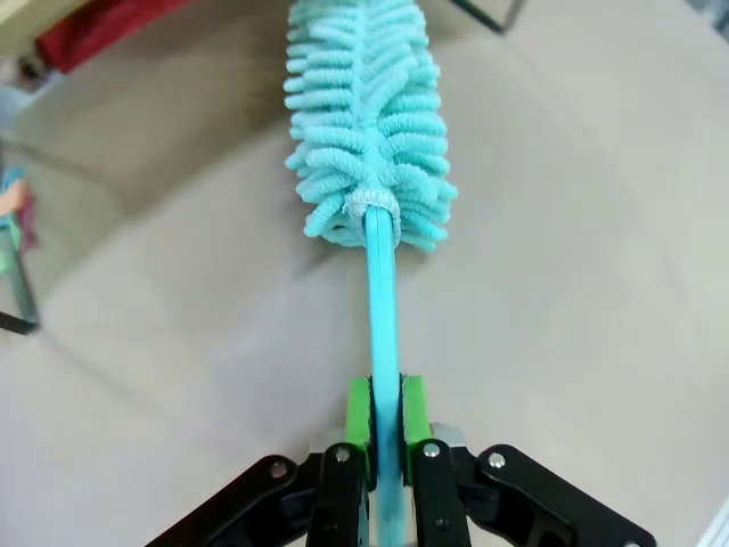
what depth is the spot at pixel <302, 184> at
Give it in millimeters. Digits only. 157
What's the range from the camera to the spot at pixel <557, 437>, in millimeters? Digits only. 198
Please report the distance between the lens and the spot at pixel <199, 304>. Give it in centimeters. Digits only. 20.4
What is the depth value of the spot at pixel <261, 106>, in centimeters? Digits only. 24.4
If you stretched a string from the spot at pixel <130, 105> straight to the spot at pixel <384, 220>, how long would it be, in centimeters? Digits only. 22.4
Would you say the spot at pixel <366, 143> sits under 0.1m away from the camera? No.
